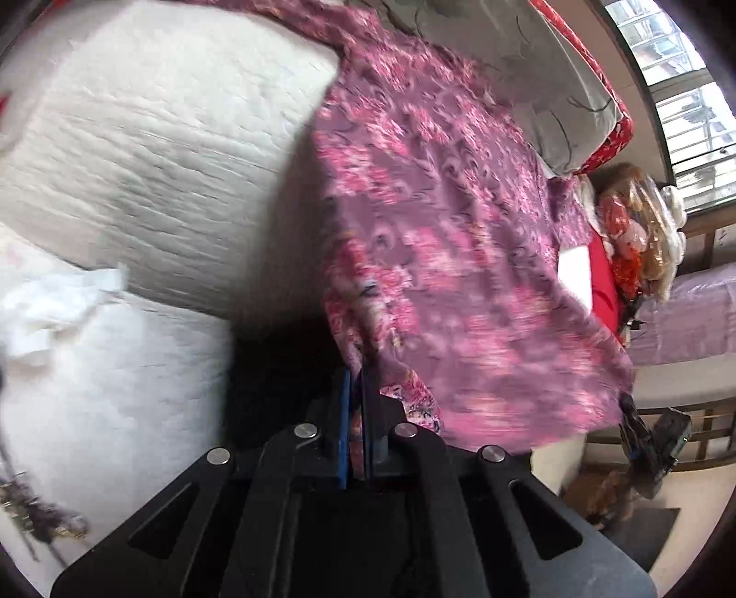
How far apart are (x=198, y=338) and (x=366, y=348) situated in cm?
14.9

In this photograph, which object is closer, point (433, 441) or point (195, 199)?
point (433, 441)

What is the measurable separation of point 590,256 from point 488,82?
23.64 inches

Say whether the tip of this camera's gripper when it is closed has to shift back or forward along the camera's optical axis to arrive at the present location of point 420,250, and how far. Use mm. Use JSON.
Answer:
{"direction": "forward", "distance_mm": 80}

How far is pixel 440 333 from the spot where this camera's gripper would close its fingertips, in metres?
0.096

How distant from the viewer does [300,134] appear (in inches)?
8.32

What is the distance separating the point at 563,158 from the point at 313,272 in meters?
0.650

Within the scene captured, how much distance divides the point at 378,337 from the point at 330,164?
0.410 feet

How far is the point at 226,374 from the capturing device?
0.700ft

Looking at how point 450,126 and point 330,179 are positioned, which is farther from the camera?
point 450,126

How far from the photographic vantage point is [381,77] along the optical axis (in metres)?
0.225

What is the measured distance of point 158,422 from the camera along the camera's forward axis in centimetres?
16.1

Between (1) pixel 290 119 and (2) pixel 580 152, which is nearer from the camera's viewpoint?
(1) pixel 290 119

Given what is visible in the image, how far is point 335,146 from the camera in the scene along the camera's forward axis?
0.192 meters

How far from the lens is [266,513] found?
0.046 metres

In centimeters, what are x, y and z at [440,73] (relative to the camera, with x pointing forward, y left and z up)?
(29.7, -11.8, 32.9)

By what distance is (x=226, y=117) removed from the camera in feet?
0.593

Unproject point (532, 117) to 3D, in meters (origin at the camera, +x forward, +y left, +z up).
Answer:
(0.405, -0.356, 0.376)

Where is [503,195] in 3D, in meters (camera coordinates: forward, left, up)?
(0.317, -0.190, 0.139)

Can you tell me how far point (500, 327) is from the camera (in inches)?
9.04

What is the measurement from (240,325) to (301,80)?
247 millimetres

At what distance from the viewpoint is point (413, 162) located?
0.759 ft

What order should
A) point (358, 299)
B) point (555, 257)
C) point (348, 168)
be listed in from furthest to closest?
1. point (555, 257)
2. point (348, 168)
3. point (358, 299)

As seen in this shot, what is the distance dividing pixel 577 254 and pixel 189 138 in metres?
0.753

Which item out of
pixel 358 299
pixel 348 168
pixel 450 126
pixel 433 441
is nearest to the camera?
pixel 433 441

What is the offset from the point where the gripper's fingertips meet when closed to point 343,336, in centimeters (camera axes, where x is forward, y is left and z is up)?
(0.9, 0.7, 1.7)

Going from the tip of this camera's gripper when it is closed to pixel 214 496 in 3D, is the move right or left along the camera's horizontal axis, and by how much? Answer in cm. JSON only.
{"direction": "left", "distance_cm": 3.5}
